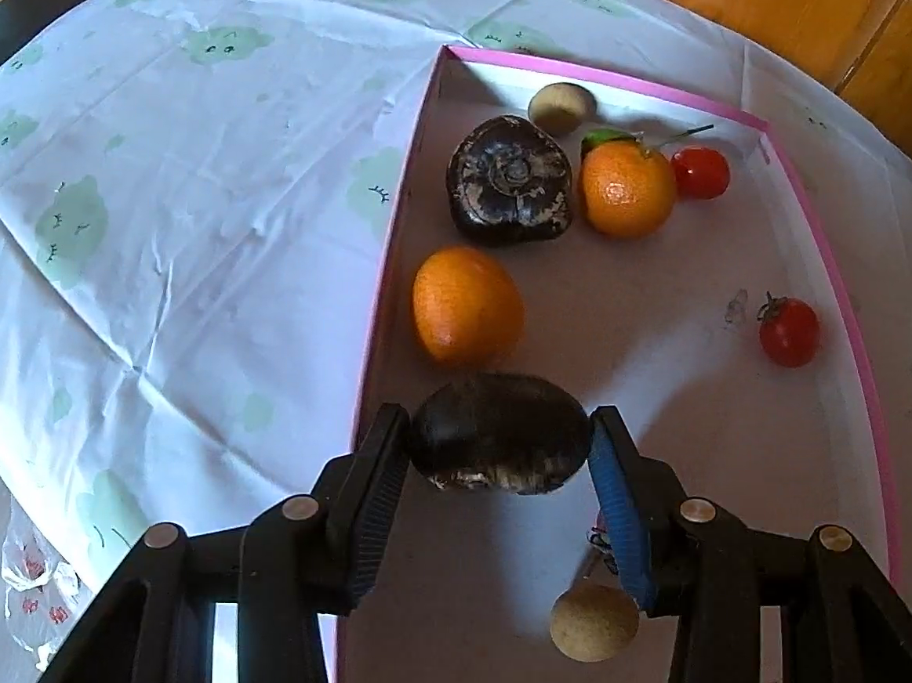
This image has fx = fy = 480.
Based on the photo, the length of the dark fruit located at [489, 430] is estimated at 4 centimeters.
The vector from the small yellow fruit located at [594, 621] to the dark fruit located at [489, 430] has a length of 6 centimeters.
